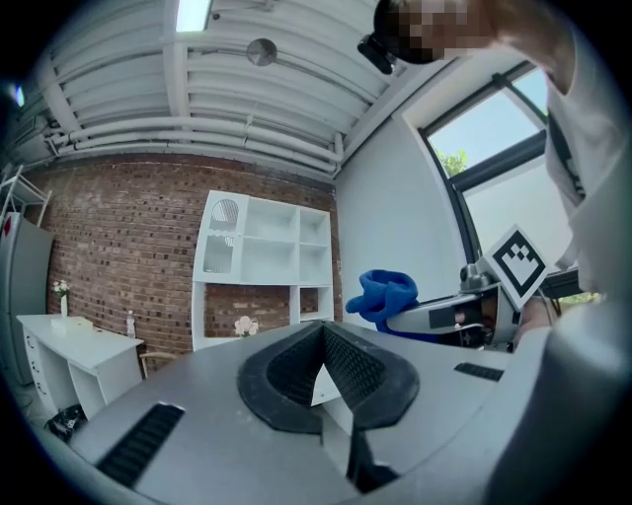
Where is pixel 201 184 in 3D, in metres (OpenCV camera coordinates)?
(-1.112, -0.628, 1.137)

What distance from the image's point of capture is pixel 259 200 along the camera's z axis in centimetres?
106.3

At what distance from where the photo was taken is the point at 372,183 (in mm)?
1318

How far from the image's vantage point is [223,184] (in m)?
1.238

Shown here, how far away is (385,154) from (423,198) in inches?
24.56

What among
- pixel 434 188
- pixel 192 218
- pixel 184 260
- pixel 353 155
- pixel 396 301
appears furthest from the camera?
pixel 353 155

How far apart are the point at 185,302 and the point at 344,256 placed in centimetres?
154.1

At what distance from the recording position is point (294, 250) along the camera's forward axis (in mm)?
1131

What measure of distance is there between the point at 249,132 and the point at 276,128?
1.571ft

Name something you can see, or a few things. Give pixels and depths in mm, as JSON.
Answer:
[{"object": "cloth", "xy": [386, 293], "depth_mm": 149}]

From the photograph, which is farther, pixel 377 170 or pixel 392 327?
pixel 377 170

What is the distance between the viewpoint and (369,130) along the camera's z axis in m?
1.246

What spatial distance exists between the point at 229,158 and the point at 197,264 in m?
1.225

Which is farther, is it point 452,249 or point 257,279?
point 257,279

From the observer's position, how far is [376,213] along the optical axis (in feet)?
4.140

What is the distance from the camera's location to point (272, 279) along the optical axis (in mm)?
1191

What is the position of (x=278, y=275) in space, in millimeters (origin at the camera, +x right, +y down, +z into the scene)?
(-337, 212, 1227)

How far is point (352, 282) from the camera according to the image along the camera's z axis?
4.823 ft
